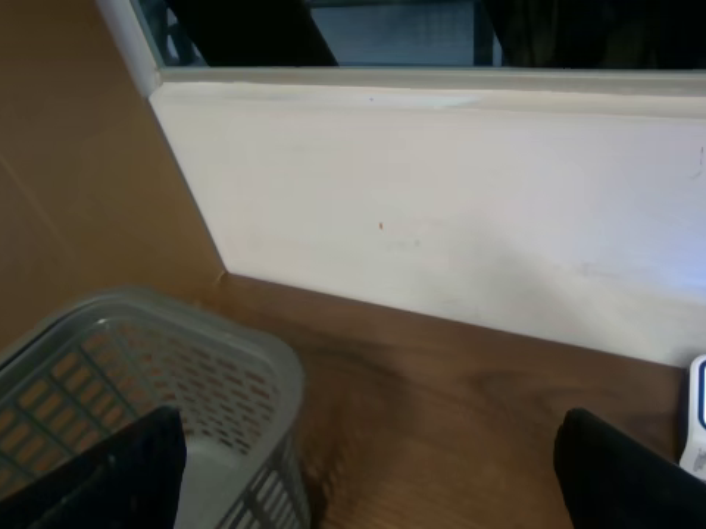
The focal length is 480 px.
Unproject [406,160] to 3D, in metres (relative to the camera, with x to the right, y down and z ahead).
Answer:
(0.068, -0.131, 0.602)

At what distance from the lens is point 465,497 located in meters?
0.56

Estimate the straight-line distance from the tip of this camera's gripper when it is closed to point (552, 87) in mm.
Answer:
492

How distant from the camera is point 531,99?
0.49 meters

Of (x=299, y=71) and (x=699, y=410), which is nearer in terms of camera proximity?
(x=699, y=410)

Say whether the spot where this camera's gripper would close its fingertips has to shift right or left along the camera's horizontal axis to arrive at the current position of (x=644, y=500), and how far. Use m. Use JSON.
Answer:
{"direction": "right", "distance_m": 0.039}

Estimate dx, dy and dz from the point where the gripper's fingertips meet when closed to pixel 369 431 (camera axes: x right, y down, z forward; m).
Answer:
(0.021, 0.192, 0.549)

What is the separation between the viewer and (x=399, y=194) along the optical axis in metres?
0.64

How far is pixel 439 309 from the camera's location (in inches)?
29.97

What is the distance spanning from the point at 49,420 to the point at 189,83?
1.569 feet

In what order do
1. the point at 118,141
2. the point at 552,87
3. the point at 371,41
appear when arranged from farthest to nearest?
the point at 118,141, the point at 371,41, the point at 552,87

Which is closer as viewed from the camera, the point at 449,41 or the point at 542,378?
the point at 449,41

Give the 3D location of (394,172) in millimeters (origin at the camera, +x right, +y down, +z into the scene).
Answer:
(55, -119, 620)

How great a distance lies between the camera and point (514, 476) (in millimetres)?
566

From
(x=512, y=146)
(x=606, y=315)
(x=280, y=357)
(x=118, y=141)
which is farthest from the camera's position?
(x=118, y=141)

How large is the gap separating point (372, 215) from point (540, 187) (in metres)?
0.23

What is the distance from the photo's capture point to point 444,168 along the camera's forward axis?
1.919 feet

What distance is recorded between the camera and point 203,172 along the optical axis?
0.78m

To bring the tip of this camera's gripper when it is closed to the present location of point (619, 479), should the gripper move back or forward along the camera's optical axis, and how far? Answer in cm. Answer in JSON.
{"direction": "back", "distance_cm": 2.5}

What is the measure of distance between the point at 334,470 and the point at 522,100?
1.622 ft

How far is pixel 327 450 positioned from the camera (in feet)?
2.07

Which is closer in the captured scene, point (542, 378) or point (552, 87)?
point (552, 87)

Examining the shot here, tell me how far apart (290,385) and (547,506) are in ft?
1.19

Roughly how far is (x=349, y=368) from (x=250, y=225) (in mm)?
294

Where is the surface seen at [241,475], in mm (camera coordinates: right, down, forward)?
(-77, 146, 331)

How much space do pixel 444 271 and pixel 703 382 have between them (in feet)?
1.11

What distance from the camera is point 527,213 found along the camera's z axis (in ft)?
1.89
